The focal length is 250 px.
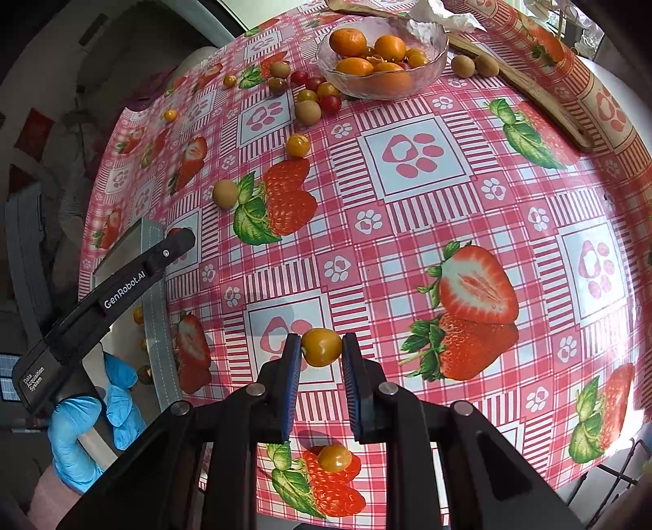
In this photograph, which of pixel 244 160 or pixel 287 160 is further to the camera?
pixel 244 160

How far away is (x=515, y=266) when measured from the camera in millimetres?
128

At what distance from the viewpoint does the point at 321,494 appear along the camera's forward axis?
150 millimetres

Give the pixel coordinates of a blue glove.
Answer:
(67, 429)

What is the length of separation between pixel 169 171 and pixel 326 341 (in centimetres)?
34.7

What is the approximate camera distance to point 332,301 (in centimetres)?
17.5

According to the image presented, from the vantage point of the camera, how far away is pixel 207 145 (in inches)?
10.65

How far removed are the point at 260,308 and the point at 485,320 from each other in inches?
6.52

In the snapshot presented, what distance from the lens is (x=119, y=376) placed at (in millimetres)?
116

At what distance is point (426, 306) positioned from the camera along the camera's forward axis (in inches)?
5.90

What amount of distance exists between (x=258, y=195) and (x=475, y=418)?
0.738 feet

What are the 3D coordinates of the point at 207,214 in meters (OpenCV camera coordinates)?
(-0.119, -0.068, 0.243)

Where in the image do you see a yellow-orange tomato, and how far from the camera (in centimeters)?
(321, 347), 11.5 centimeters

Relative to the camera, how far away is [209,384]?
210mm

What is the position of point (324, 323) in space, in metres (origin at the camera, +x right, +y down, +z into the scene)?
(0.003, 0.032, 0.175)

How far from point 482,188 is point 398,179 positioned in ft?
0.208

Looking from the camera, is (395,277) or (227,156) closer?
(395,277)

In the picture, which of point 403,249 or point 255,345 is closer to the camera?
point 403,249

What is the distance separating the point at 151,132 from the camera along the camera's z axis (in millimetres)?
384

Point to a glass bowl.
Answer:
(432, 65)
